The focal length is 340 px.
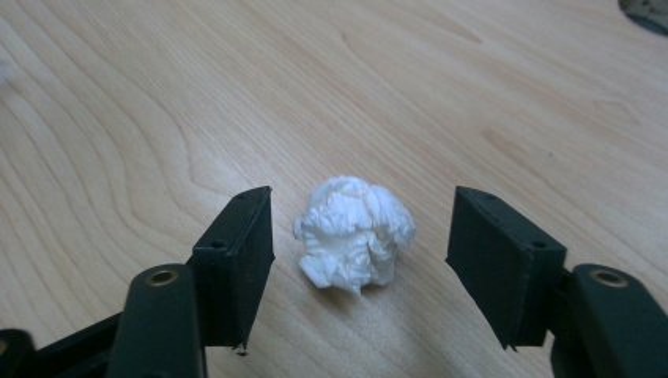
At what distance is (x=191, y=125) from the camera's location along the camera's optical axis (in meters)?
0.152

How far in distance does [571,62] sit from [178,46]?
207mm

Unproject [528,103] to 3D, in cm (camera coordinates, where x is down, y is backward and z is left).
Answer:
(-4.2, -16.4, -9.5)

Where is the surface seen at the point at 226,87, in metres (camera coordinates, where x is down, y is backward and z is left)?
(-0.049, -0.164, 0.051)

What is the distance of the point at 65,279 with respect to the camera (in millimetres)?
118

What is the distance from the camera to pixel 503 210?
0.270ft

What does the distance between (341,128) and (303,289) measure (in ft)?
0.238

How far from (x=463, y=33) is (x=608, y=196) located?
10.9cm

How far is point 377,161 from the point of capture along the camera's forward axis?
0.145 m

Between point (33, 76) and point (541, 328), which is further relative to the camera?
point (33, 76)

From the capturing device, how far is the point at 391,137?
5.98 inches

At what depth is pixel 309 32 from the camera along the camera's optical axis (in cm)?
18.5

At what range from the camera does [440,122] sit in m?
0.157

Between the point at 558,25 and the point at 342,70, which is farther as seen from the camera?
the point at 558,25

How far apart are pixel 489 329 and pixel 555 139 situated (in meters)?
0.094

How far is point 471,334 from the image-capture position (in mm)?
113

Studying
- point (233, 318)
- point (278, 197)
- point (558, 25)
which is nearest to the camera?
point (233, 318)

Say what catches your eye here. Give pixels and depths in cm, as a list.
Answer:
- crumpled paper wad (355, 233): 9.9 cm
